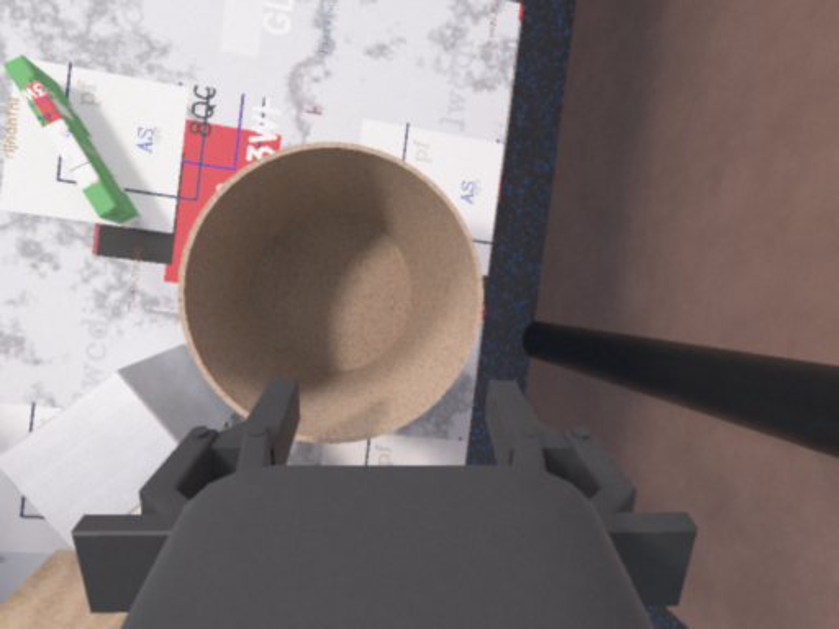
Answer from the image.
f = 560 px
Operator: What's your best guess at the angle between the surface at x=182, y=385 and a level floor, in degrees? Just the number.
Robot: 90
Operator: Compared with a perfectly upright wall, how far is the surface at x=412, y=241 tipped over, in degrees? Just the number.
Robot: 10
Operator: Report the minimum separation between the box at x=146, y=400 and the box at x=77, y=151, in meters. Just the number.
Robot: 0.07
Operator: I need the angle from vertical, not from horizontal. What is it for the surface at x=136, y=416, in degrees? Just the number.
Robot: 90
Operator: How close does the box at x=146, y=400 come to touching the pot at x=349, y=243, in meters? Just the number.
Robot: 0.02
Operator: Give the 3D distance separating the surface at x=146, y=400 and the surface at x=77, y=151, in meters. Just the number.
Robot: 0.12
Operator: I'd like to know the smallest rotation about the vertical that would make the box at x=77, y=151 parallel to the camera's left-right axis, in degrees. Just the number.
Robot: 60
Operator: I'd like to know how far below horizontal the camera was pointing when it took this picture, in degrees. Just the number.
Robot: 80
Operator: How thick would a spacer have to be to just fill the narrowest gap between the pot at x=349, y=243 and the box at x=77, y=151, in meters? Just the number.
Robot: 0.05
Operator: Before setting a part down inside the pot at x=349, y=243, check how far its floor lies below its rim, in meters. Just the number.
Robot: 0.09
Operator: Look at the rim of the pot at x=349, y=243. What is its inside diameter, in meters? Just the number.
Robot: 0.11
